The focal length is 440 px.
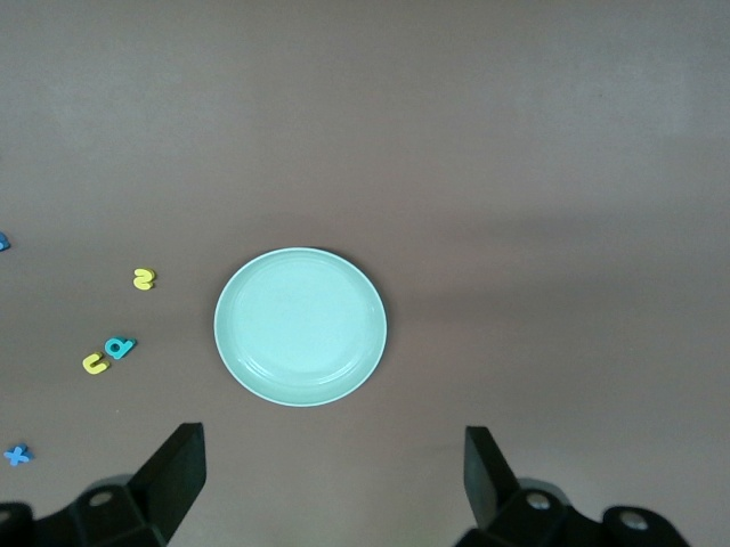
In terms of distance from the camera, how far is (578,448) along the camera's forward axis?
0.601m

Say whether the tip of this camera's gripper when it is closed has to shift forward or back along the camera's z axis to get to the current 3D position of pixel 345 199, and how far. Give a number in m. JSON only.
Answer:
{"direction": "forward", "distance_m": 0.332}

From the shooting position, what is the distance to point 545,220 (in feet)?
1.681

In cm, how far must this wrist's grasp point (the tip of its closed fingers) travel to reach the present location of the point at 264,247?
37.1

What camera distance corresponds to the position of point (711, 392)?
0.586 m

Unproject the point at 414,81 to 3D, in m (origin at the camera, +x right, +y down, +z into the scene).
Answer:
(0.049, -0.205, 0.464)

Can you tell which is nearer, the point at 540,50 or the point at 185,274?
the point at 540,50

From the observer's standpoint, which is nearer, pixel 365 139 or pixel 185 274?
pixel 365 139

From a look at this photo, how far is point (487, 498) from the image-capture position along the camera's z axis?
0.119 metres

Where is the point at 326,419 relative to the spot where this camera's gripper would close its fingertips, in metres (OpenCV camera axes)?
(-0.042, 0.129, 0.410)

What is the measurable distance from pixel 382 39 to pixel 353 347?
34.4cm

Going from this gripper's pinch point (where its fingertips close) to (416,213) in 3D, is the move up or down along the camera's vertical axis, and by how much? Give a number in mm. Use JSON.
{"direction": "up", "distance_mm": 130}

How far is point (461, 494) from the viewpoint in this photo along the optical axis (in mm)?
616

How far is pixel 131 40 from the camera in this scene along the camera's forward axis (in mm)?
442

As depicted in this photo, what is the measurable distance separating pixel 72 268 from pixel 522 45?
556 millimetres

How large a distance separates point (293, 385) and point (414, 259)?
21.5 cm

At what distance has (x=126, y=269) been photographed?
507mm

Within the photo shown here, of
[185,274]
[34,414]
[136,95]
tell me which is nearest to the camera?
[136,95]

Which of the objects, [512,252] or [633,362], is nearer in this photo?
[512,252]

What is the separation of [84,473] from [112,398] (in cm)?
12.4

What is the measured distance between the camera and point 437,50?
0.457 m

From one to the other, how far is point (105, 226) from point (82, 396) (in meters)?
0.224

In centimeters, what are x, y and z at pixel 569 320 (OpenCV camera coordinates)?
(25.2, 5.7, 54.9)

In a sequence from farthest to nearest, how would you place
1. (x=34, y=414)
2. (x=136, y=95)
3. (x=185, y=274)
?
(x=34, y=414) > (x=185, y=274) > (x=136, y=95)

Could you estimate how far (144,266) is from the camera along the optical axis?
0.506 m

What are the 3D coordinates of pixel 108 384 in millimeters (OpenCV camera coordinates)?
(-323, 136, 546)

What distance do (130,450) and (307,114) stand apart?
48.3cm
